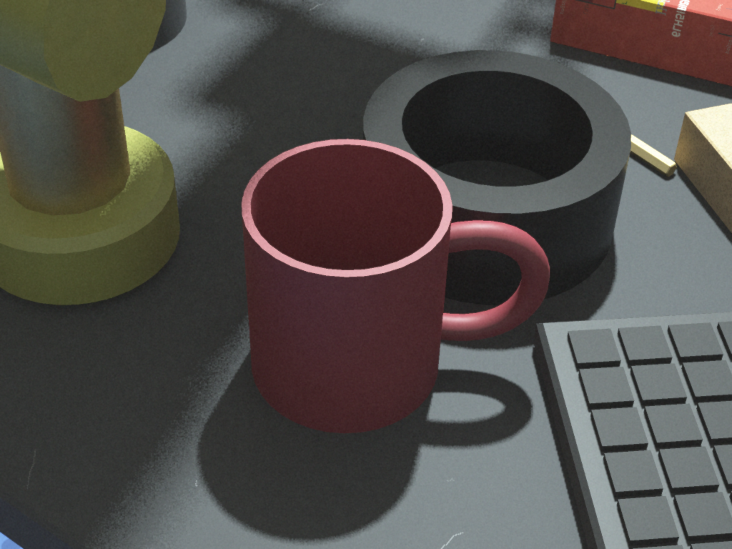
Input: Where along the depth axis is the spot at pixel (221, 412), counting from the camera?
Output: 0.461 meters
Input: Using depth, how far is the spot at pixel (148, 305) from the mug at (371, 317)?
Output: 0.120 meters
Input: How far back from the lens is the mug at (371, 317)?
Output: 0.416 meters
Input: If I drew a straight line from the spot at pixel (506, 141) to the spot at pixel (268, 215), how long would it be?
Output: 0.149 meters
